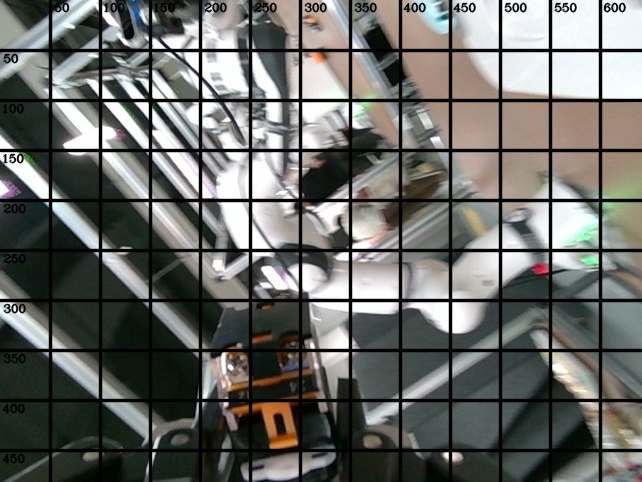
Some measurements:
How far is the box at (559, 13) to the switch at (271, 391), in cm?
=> 43.7 centimeters
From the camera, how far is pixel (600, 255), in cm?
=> 93.9 centimeters
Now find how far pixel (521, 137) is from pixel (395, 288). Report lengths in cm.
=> 44.7 centimeters
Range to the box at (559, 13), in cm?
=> 41.0 centimeters
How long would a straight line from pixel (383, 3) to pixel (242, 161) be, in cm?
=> 83.1 centimeters
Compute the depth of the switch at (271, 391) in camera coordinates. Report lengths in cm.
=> 12.6 centimeters
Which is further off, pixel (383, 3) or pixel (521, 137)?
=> Pixel (383, 3)
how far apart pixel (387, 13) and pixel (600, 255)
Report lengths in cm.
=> 87.7 centimeters
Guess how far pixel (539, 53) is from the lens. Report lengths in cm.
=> 47.5 centimeters
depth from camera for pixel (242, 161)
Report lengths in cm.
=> 75.1 centimeters
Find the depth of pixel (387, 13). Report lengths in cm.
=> 133.1 centimeters
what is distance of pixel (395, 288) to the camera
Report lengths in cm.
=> 94.2 centimeters
